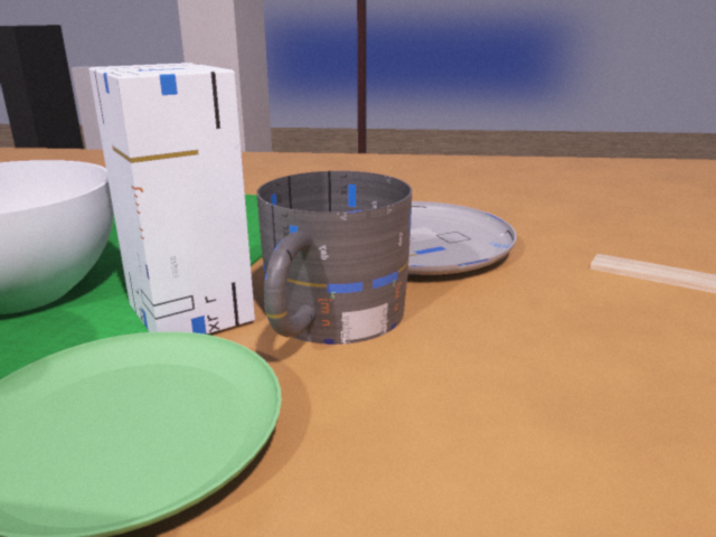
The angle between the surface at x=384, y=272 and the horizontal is 88°.
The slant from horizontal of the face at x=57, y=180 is 85°.
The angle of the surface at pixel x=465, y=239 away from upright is 90°.
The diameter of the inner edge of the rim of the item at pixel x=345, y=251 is 86 mm.
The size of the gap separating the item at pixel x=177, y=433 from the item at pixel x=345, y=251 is 14 mm.
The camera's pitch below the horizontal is 23°.
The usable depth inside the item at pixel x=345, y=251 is 70 mm.
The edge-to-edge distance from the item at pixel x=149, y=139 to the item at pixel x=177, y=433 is 5 mm.
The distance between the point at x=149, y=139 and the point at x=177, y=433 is 138 mm.
